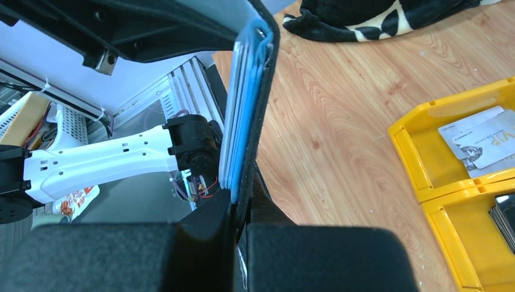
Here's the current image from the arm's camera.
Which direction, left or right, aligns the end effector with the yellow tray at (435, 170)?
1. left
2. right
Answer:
2.
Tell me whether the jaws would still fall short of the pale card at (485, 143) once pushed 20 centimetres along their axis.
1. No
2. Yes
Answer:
1.
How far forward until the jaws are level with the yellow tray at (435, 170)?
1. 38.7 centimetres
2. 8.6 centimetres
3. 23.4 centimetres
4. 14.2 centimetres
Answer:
4.
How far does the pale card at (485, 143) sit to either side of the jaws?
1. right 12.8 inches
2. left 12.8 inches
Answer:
1.
